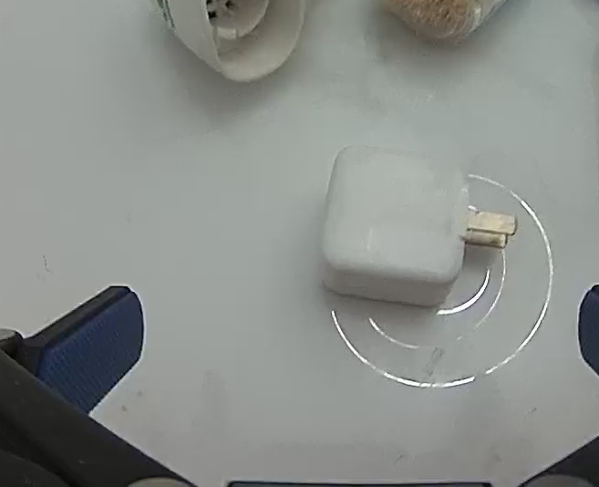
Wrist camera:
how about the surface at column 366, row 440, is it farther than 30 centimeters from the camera no
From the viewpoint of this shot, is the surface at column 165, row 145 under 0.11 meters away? no
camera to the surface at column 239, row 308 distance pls 21.4 centimeters or so.
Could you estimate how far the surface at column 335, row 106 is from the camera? 23.6 centimeters, roughly.
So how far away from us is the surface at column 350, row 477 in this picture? It's roughly 19.5 centimeters from the lens.
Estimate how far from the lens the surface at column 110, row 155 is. Roughly 23.5 centimeters.
